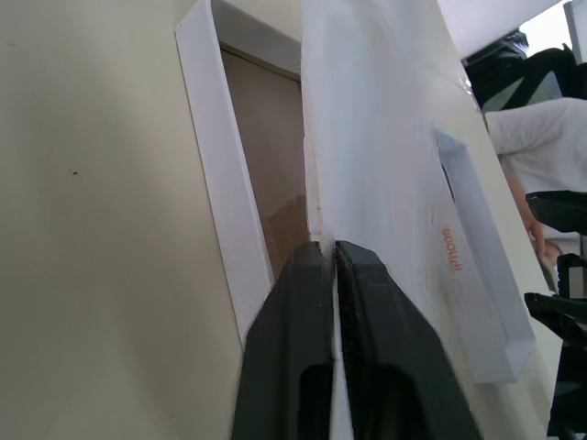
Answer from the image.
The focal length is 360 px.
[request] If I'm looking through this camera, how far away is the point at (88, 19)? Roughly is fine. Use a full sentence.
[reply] From where the picture was taken, the point at (88, 19) is about 11 cm away.
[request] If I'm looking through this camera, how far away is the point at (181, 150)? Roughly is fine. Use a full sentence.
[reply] The z-distance from the camera to the point at (181, 150) is 12 cm.
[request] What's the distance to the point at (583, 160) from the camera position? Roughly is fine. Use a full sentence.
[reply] From where the picture was taken, the point at (583, 160) is about 86 cm away.
